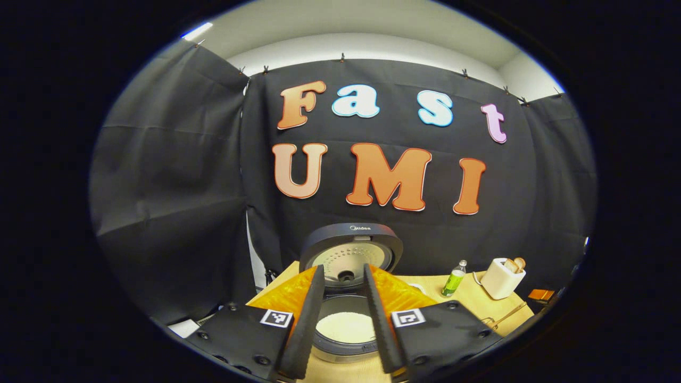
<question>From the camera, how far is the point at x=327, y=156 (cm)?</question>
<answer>79.3 centimeters</answer>
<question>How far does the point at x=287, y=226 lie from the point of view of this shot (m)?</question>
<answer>0.971 meters</answer>
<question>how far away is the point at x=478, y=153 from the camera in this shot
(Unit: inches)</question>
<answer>24.6 inches</answer>
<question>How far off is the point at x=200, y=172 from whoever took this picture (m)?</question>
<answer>0.613 meters</answer>
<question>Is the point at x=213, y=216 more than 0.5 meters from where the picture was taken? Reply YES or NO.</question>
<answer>YES</answer>
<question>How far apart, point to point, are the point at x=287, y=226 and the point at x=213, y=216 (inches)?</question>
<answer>17.5 inches</answer>
